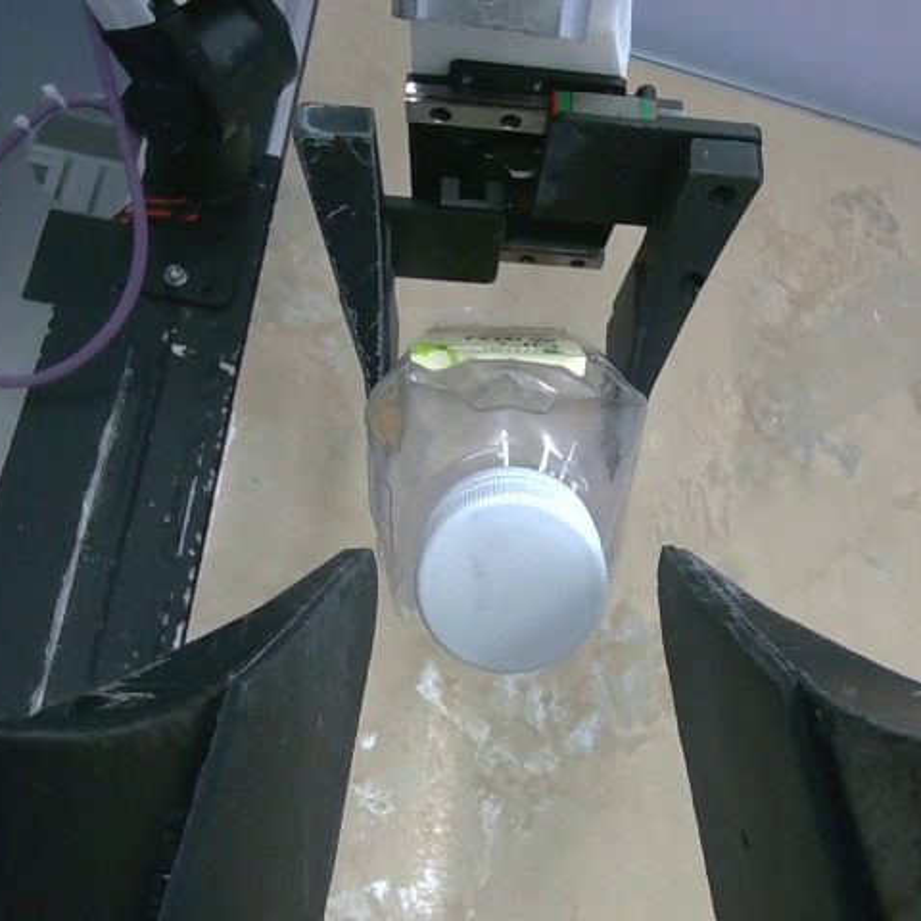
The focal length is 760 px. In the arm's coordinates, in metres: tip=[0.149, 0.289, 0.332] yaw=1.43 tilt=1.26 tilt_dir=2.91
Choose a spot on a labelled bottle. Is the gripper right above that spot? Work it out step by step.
Labelled bottle: at (501, 430)
Spot straight below the gripper: (516, 562)
Error right in the picture ≈ 0.002 m
Error up in the picture ≈ 0.038 m
Picture right, in the arm's axes = (cos(yaw), sin(yaw)) = (cos(1.43), sin(1.43)) = (0.140, 0.990)
Picture up, in the arm's axes = (-sin(yaw), cos(yaw)) = (-0.990, 0.140)
Move = error right × picture right + error up × picture up = 0.002 × (0.140, 0.990) + 0.038 × (-0.990, 0.140) = (-0.037, 0.007) m
Target = tip + move = (0.149, 0.289) + (-0.037, 0.007) = (0.112, 0.296) m
Distance to move = √((-0.037)² + 0.007²) = 0.038 m
Lined up (within 0.02 m)? 0.038 ≥ 0.02, so no
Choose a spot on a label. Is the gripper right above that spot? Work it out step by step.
Label: at (446, 346)
Spot straight below the gripper: (516, 562)
Error right in the picture ≈ -0.009 m
Error up in the picture ≈ 0.075 m
Picture right, in the arm's axes = (cos(yaw), sin(yaw)) = (cos(1.43), sin(1.43)) = (0.140, 0.990)
Picture up, in the arm's axes = (-sin(yaw), cos(yaw)) = (-0.990, 0.140)
Move = error right × picture right + error up × picture up = -0.009 × (0.140, 0.990) + 0.075 × (-0.990, 0.140) = (-0.076, 0.002) m
Target = tip + move = (0.149, 0.289) + (-0.076, 0.002) = (0.073, 0.291) m
Distance to move = √((-0.076)² + 0.002²) = 0.076 m
Lined up (within 0.02 m)? 0.076 ≥ 0.02, so no
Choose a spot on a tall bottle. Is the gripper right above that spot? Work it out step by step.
Tall bottle: at (912, 325)
Spot straight below the gripper: (516, 562)
Error right in the picture ≈ 0.286 m
Error up in the picture ≈ 0.204 m
Picture right, in the arm's axes = (cos(yaw), sin(yaw)) = (cos(1.43), sin(1.43)) = (0.140, 0.990)
Picture up, in the arm's axes = (-sin(yaw), cos(yaw)) = (-0.990, 0.140)
Move = error right × picture right + error up × picture up = 0.286 × (0.140, 0.990) + 0.204 × (-0.990, 0.140) = (-0.162, 0.312) m
Target = tip + move = (0.149, 0.289) + (-0.162, 0.312) = (-0.013, 0.601) m
Distance to move = √((-0.162)² + 0.312²) = 0.352 m
Lined up (within 0.02 m)? 0.352 ≥ 0.02, so no
